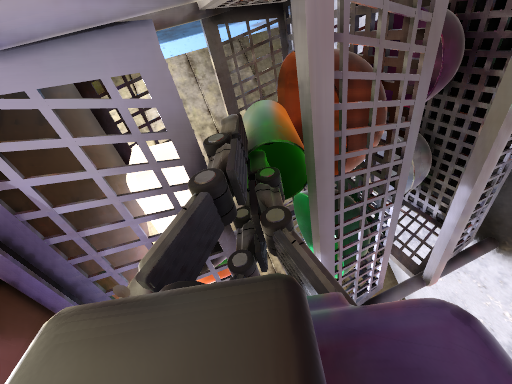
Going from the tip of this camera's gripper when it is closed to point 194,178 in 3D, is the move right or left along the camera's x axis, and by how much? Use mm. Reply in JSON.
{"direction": "left", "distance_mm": 22}

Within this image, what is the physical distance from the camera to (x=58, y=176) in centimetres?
9.9

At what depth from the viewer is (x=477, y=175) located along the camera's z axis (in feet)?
0.648

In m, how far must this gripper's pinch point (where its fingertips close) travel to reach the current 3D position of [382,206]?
0.126

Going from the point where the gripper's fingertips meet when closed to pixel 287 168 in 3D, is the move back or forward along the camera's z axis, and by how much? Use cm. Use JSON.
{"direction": "forward", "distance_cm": 3.4}

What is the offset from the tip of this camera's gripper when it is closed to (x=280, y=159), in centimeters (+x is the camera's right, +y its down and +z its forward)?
(2.4, -1.8, 5.1)

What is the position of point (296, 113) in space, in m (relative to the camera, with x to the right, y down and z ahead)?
(0.045, -0.087, 0.256)

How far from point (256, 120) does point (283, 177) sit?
4.8cm

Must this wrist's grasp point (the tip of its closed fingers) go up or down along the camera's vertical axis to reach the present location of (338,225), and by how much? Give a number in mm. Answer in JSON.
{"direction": "down", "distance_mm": 38}

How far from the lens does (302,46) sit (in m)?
0.097

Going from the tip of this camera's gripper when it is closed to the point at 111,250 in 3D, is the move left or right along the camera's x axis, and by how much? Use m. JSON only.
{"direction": "left", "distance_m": 0.077}

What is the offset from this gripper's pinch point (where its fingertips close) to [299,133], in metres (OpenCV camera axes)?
(0.052, -0.056, 0.108)

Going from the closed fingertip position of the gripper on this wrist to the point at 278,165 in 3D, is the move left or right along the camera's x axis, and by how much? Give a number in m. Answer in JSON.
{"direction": "right", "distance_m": 0.022}

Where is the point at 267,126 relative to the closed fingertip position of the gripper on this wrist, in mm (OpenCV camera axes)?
(10, -33, 1)

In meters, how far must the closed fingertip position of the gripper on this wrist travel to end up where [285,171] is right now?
0.043

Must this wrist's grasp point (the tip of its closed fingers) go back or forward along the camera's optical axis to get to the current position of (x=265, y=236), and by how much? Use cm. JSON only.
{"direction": "back", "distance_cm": 4.7}

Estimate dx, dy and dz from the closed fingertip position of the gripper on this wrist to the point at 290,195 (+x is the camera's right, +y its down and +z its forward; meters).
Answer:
(0.027, 0.013, 0.007)

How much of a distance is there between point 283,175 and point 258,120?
0.153 feet

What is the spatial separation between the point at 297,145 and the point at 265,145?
3.95 inches

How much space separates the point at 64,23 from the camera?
0.232 ft
